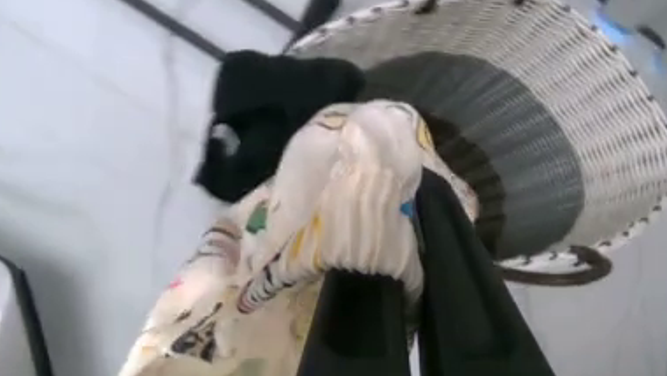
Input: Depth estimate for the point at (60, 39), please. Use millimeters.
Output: That's 931 millimeters.
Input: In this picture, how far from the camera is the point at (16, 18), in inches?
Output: Close to 36.1 inches.
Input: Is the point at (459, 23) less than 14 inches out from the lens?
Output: No.
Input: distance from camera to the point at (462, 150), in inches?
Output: 37.8 inches, roughly.
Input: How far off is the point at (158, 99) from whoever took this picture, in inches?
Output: Roughly 37.7 inches from the viewpoint.
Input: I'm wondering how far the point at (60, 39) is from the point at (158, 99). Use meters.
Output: Looks like 0.180 meters.
